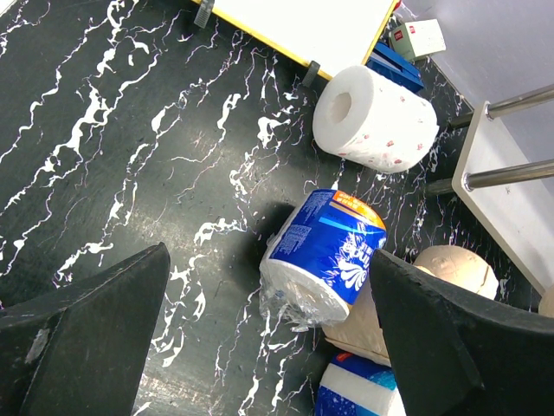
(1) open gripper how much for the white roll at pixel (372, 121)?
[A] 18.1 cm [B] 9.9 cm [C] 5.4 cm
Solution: [B] 9.9 cm
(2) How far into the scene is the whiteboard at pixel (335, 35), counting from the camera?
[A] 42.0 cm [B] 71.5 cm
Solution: [A] 42.0 cm
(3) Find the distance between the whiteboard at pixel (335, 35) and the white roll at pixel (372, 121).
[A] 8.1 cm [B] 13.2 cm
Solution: [B] 13.2 cm
